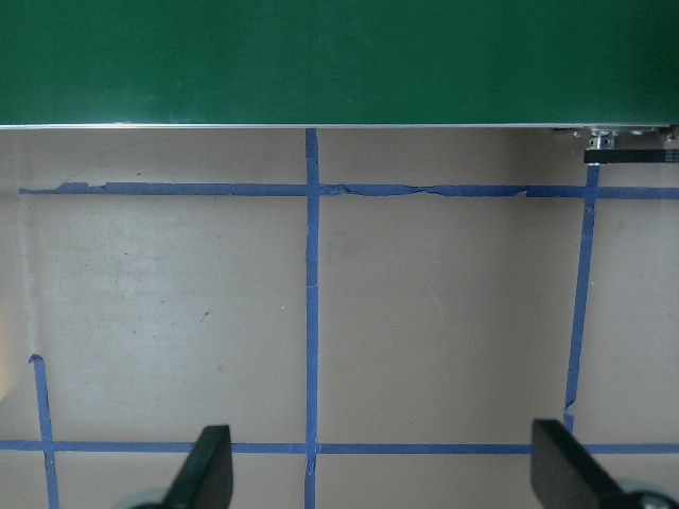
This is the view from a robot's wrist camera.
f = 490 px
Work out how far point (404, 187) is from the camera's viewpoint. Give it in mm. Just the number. 420
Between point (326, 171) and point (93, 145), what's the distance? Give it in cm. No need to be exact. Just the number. 20
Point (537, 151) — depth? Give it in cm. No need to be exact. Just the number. 42
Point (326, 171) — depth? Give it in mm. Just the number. 417
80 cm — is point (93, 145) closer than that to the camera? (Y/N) Y
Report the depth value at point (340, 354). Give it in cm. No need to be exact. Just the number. 45
